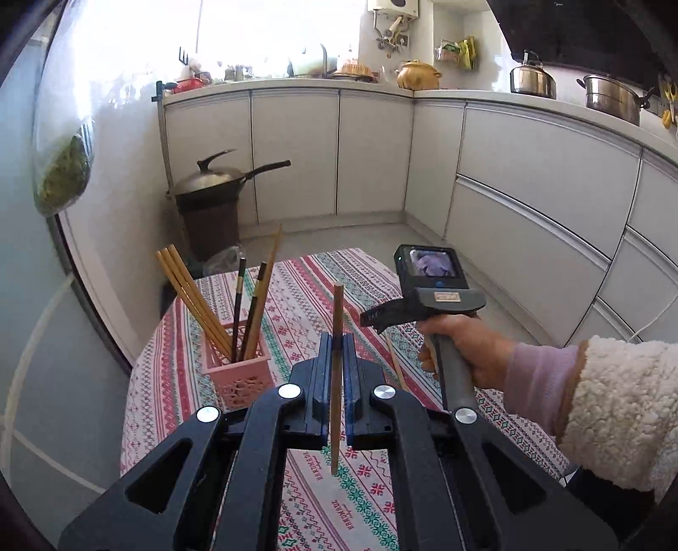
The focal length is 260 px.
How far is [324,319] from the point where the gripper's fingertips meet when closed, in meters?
0.319

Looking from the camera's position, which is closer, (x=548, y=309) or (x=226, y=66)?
(x=548, y=309)

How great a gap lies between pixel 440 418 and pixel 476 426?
0.014 metres

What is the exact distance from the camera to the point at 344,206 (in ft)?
4.387

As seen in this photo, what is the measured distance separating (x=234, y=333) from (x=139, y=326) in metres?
0.553

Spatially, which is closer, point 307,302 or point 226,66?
point 307,302

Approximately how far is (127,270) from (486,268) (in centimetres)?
123.7

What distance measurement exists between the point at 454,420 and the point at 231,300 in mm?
484

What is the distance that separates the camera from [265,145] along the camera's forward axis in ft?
3.394

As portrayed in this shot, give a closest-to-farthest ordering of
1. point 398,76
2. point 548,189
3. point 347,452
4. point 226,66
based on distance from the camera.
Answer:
point 347,452 < point 548,189 < point 398,76 < point 226,66

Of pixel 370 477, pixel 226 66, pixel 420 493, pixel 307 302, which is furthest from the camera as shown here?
pixel 226 66

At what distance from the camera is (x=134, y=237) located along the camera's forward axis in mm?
621

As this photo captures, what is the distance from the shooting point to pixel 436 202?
1.150 metres

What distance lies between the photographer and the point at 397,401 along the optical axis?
0.073m

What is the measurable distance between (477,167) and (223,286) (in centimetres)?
95.4

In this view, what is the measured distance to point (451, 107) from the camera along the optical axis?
87.0 centimetres

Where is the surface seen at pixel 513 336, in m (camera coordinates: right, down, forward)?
(0.615, 0.209, 0.758)

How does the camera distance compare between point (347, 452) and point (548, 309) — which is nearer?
point (347, 452)

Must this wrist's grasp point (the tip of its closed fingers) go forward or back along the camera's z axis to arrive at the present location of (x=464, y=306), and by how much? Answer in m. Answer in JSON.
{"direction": "forward", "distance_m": 0.119}

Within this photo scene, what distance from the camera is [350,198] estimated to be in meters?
1.316

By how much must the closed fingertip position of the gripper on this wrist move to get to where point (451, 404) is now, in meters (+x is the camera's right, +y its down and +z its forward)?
(0.100, 0.079, 0.067)

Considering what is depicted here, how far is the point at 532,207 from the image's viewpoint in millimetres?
645

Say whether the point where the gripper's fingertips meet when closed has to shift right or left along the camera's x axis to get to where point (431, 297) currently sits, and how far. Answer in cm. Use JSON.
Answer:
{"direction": "right", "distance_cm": 9.4}

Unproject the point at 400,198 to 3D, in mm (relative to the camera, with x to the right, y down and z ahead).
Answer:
(344, -442, 1400)

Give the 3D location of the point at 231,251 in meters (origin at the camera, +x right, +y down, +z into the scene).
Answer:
(-0.341, -0.080, 0.779)

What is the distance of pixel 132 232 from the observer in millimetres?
606

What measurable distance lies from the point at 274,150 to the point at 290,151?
0.071 metres
